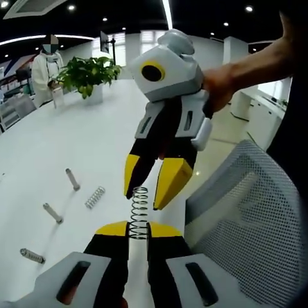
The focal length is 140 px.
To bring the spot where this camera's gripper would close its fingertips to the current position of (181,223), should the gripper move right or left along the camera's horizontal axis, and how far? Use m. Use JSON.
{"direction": "right", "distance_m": 0.062}

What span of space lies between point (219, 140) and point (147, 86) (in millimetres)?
2210

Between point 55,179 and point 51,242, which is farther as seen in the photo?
point 55,179

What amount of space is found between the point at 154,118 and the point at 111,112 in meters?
0.527

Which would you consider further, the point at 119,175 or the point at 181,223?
the point at 119,175

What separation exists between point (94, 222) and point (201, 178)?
1.375 m

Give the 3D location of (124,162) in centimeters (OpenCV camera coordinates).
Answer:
(-7.6, 2.0, 34.2)

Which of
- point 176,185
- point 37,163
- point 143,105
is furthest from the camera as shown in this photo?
point 143,105

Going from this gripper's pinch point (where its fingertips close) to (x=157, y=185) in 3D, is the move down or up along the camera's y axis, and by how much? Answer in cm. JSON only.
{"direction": "up", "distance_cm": 3.6}

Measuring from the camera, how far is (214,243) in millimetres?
206

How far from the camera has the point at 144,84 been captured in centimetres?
14.9

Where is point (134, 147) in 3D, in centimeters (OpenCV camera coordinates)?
(-2.3, -0.8, 16.2)

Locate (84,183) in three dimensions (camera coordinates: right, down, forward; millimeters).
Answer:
(-157, 68, 276)

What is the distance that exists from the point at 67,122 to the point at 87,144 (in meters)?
0.273

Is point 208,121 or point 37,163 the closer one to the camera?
point 208,121

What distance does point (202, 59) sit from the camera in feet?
12.617

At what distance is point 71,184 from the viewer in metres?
0.269

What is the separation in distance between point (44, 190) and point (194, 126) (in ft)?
1.130

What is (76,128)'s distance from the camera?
488mm

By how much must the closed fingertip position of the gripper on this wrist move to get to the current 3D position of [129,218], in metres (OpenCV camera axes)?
(-0.035, 0.053, 0.110)

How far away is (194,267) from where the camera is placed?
1.85 inches

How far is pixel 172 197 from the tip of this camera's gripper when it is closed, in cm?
3.6

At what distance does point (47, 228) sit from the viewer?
0.564ft

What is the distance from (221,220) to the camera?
21.5cm

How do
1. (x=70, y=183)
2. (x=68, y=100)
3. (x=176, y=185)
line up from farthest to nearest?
1. (x=68, y=100)
2. (x=70, y=183)
3. (x=176, y=185)

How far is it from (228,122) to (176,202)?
3094 millimetres

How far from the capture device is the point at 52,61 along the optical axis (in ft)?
2.726
